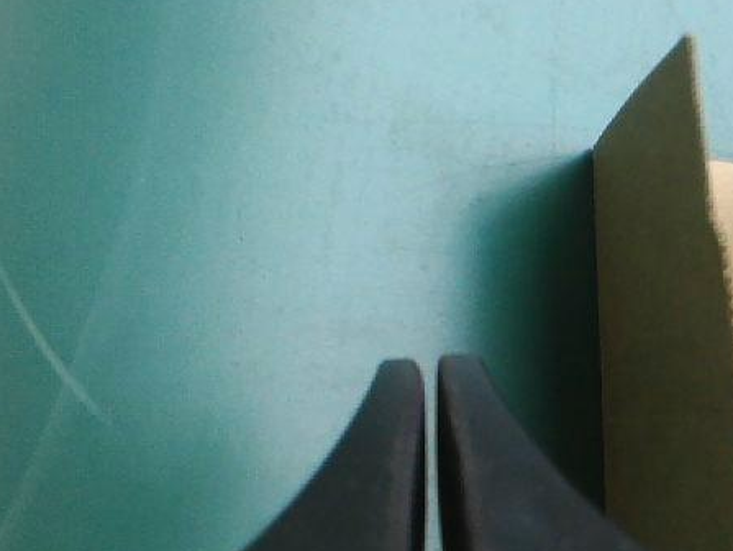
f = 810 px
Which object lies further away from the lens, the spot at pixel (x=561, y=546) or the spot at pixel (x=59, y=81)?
The spot at pixel (x=59, y=81)
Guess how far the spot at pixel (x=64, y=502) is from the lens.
26.2 cm
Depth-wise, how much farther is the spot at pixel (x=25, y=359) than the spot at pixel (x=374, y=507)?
18.6 cm
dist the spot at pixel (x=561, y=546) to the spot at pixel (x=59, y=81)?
26.1 cm
